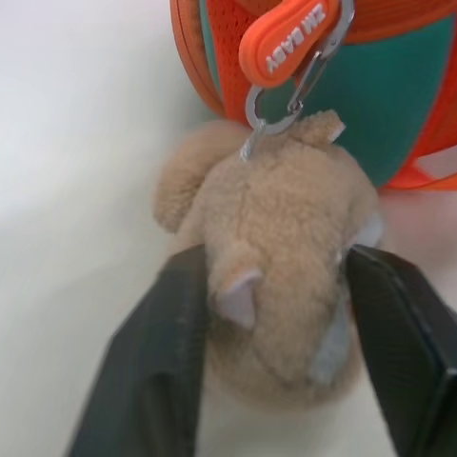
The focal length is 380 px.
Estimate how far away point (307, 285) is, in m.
0.083
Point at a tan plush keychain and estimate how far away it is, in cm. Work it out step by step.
Location: (273, 257)
Edges: (260, 142), (284, 404)
Size in pixels = √((284 - 260)² + (404 - 142)²) = 263 px
Real size ≈ 6.4 cm
Distance from the camera = focal length · real size / size in pixels = 380 · 6.4 / 263 = 9.2 cm
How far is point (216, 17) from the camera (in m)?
0.113
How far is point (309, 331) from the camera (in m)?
0.083
